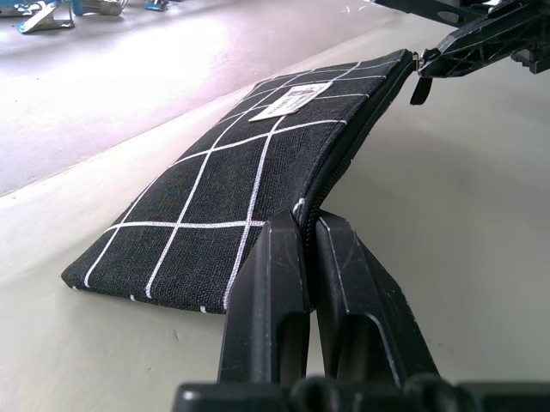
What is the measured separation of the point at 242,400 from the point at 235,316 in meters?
0.017

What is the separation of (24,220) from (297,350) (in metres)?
0.171

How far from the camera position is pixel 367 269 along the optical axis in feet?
0.227

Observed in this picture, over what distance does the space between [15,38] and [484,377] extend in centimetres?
43.7

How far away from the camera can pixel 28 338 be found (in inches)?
5.20

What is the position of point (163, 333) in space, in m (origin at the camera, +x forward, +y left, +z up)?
(0.140, 0.046, -0.054)

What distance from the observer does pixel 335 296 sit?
65 mm

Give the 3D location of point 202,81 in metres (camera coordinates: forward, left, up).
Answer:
(0.302, 0.065, 0.112)

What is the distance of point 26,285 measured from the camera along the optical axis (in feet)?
0.482

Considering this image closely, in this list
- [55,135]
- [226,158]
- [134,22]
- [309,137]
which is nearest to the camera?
[309,137]

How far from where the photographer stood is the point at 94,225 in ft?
0.574

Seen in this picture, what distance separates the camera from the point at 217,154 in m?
0.159

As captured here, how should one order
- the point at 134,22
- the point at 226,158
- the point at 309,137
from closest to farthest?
the point at 309,137 < the point at 226,158 < the point at 134,22

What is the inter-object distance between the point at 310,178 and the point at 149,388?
0.099 metres

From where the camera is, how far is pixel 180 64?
1.042 feet

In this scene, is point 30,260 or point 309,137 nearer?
point 309,137

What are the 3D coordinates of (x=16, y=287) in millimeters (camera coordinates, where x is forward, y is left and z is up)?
(145, 113, -36)

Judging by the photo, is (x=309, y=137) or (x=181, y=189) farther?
(x=181, y=189)

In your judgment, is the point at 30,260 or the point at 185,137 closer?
the point at 30,260

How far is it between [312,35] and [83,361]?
1.365 feet

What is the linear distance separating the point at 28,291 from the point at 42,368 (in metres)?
0.037

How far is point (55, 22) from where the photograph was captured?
33.3cm

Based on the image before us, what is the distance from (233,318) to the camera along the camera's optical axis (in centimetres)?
6.3
